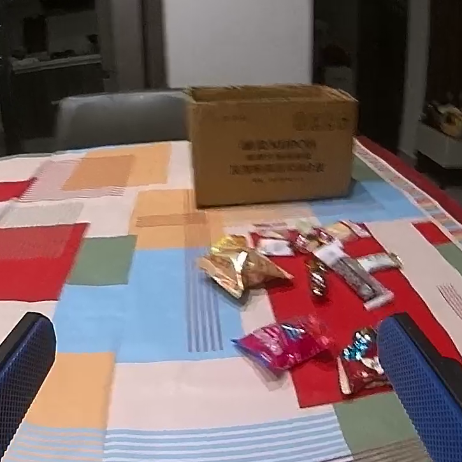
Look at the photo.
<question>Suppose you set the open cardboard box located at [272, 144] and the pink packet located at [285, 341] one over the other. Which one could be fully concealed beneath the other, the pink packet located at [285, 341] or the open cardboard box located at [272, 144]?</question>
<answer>the pink packet</answer>
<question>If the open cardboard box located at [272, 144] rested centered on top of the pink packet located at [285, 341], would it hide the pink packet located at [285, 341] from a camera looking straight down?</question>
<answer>yes</answer>
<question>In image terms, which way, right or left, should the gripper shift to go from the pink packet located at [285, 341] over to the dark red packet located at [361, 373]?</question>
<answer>right</answer>
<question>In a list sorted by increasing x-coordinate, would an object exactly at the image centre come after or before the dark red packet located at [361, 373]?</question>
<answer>before</answer>
